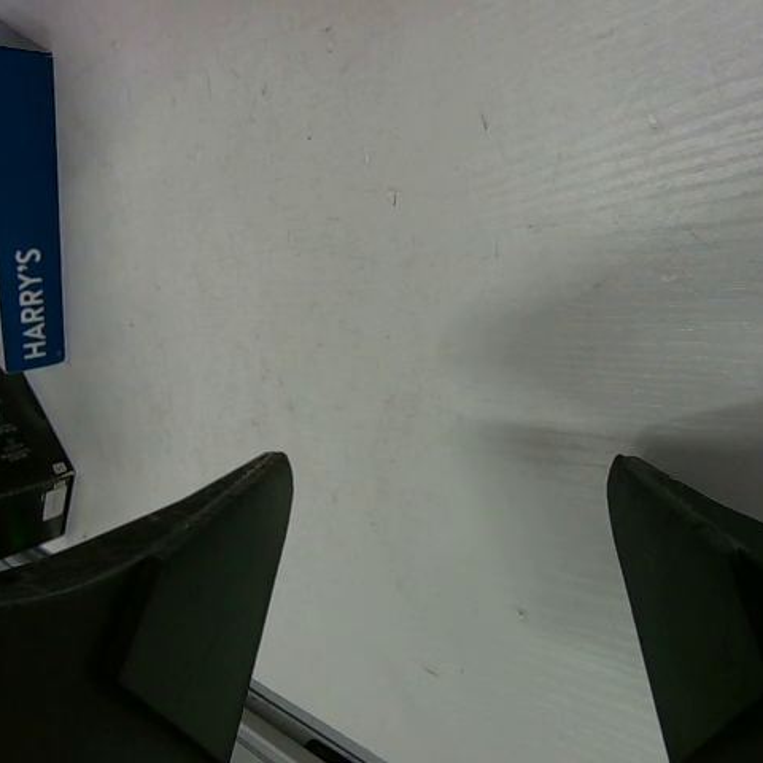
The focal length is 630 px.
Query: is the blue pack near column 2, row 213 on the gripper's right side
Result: Nope.
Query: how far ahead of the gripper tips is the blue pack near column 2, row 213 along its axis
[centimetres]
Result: 20.5 centimetres.
